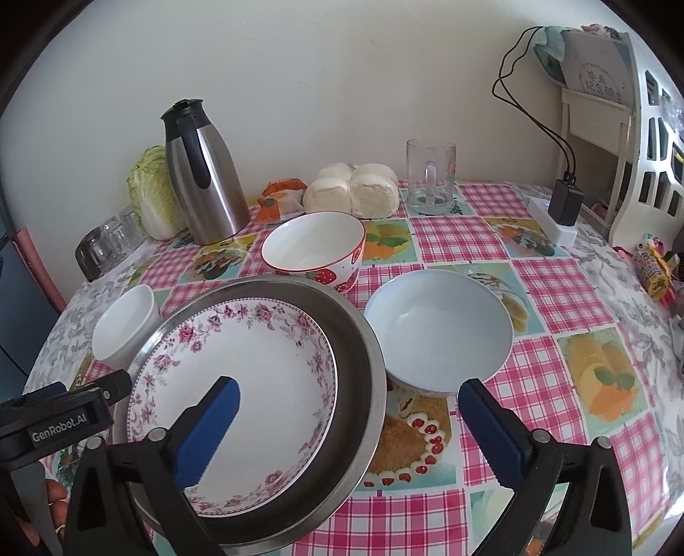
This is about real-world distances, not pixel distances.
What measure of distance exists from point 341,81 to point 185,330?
527 millimetres

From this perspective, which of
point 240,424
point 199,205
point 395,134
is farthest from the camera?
point 395,134

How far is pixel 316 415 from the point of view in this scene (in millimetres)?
153

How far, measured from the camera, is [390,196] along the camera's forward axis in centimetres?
36.2

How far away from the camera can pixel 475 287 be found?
201 mm

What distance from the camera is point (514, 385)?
185mm

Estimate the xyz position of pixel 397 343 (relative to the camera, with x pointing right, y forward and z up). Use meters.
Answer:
(0.040, 0.203, -0.033)

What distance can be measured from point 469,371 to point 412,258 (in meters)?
0.18

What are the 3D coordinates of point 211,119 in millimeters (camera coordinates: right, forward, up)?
(-306, 431, 415)

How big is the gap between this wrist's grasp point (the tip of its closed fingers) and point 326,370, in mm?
39

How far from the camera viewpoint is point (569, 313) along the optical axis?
220 millimetres

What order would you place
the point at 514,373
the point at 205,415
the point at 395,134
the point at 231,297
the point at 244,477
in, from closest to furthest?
the point at 205,415 < the point at 244,477 < the point at 514,373 < the point at 231,297 < the point at 395,134

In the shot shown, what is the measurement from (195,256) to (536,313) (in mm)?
513

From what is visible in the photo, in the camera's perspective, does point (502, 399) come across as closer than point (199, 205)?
Yes

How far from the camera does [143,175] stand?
0.35 m

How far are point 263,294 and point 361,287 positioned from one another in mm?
112

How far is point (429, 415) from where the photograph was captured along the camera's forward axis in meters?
0.18

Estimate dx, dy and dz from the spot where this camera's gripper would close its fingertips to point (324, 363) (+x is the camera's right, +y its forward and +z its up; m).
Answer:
(-0.016, 0.041, -0.004)

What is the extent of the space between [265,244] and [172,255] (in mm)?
299

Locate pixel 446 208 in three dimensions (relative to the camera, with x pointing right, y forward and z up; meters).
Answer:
(0.164, 0.390, 0.154)

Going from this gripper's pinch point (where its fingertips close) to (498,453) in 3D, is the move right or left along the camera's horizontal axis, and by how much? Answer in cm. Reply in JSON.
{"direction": "right", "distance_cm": 4.9}

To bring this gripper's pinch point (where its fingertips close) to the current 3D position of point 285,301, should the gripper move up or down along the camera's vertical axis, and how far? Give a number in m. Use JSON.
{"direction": "up", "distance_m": 0.037}

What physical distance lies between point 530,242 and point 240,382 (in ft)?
1.32

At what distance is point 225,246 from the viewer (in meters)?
0.41

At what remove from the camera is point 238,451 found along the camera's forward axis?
0.15 meters

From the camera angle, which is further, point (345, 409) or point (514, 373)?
point (514, 373)

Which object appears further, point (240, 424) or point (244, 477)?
point (240, 424)
